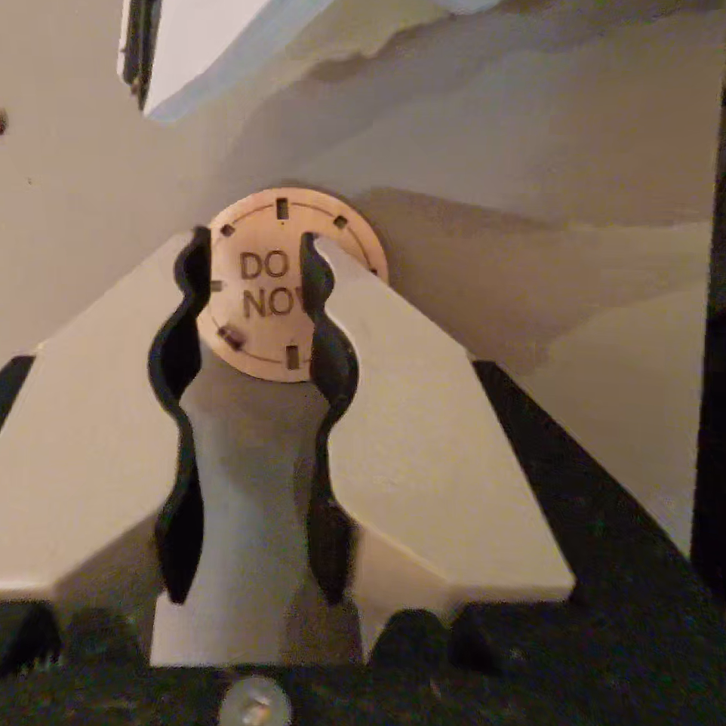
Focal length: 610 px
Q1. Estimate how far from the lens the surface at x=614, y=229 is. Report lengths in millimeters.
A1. ~171 mm

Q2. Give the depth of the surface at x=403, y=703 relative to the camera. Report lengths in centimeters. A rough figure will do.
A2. ~6 cm

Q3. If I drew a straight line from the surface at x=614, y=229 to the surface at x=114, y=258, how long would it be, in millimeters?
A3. ~134 mm

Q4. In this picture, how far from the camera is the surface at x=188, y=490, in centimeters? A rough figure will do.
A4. ~7 cm

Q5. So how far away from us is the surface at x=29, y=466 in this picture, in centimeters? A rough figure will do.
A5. ~7 cm

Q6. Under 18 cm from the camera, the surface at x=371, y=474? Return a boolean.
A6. true

